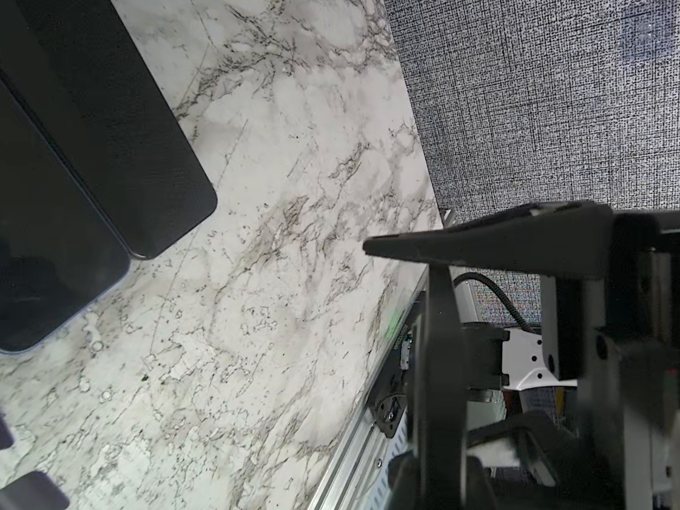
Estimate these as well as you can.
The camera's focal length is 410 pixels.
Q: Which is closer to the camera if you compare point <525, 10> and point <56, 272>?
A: point <56, 272>
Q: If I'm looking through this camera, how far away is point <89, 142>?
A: around 25.6 cm
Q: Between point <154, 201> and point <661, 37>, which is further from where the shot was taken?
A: point <661, 37>
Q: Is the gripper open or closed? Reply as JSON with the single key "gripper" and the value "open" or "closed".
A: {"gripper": "open"}
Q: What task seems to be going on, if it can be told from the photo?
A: Unclear; perhaps reaching to pick up an item from the table
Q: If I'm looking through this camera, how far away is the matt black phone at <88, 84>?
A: around 25.7 cm
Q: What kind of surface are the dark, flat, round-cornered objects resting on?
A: A white and grey marble-patterned tabletop
